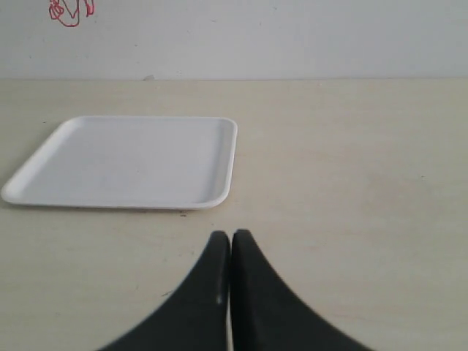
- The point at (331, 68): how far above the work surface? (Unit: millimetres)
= 19
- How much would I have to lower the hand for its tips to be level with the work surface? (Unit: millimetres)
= 177
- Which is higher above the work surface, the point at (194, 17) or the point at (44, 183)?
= point at (194, 17)
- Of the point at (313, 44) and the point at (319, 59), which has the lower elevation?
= point at (319, 59)
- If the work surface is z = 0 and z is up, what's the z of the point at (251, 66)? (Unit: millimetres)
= 24
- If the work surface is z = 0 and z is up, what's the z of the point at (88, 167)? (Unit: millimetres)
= 0
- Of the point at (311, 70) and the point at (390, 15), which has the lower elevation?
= point at (311, 70)
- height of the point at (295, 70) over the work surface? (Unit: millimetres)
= 16
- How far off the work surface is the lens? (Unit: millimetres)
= 274
